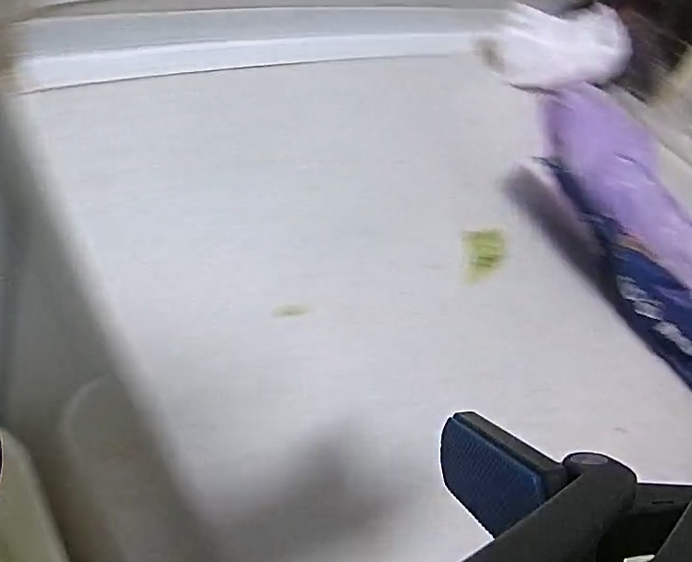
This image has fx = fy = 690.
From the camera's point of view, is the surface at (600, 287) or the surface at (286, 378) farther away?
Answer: the surface at (600, 287)
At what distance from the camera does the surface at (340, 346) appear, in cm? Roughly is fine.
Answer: 21 cm
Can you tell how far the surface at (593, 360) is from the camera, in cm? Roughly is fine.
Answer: 27 cm
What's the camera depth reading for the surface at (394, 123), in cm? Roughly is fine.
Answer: 29 cm
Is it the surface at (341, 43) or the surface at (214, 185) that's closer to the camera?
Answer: the surface at (214, 185)
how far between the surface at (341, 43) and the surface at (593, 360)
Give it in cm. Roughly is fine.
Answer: 18 cm
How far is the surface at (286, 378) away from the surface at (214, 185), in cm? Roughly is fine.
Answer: 7 cm
